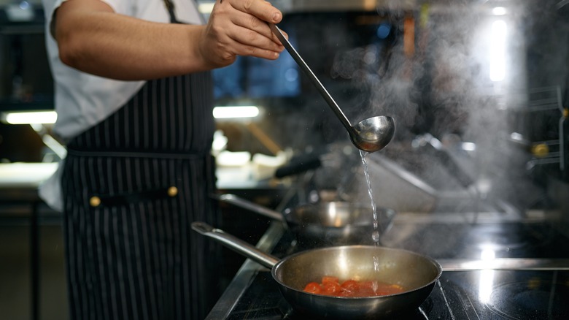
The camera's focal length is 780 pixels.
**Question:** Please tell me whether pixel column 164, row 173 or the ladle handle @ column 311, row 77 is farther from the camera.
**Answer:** pixel column 164, row 173

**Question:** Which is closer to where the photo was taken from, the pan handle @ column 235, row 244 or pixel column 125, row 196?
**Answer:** pan handle @ column 235, row 244

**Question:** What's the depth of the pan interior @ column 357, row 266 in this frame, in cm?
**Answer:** 128.7

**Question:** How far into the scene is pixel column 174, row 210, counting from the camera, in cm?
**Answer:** 166.1

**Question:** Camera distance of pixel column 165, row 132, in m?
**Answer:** 1.643

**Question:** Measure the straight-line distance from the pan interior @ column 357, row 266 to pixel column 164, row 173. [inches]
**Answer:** 21.1

